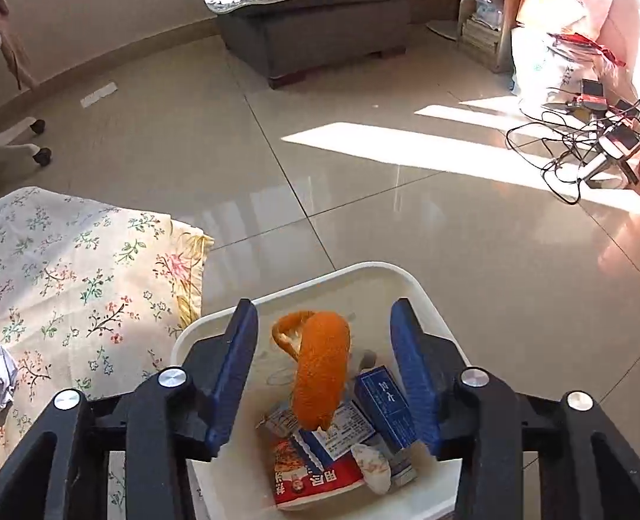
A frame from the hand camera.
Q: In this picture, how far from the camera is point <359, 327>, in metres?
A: 0.381 metres, roughly.
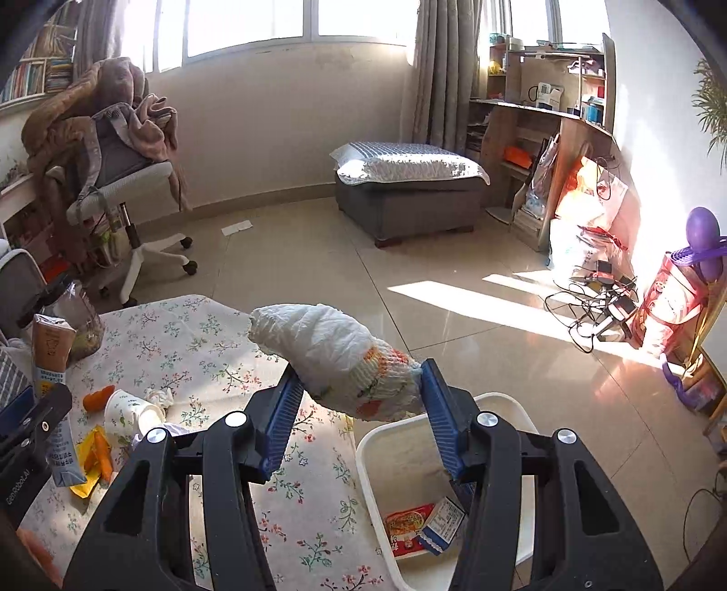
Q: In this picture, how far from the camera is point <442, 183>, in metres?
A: 1.059 metres, roughly.
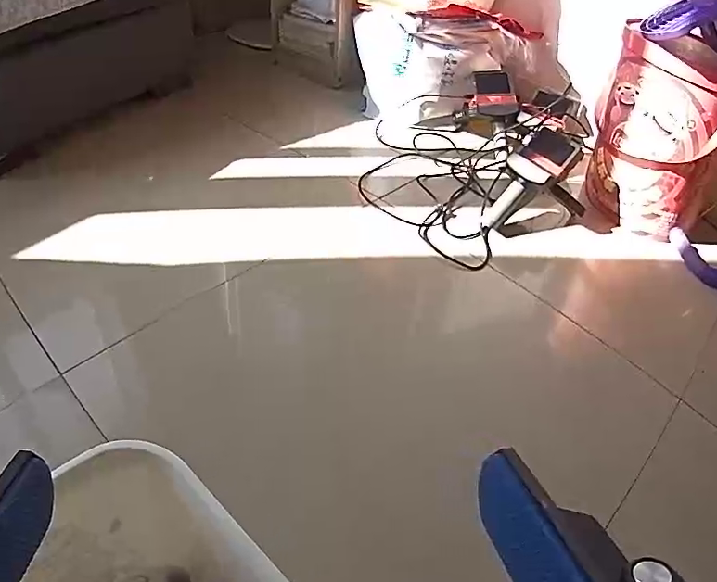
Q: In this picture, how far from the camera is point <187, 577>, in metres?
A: 0.390 metres, roughly.
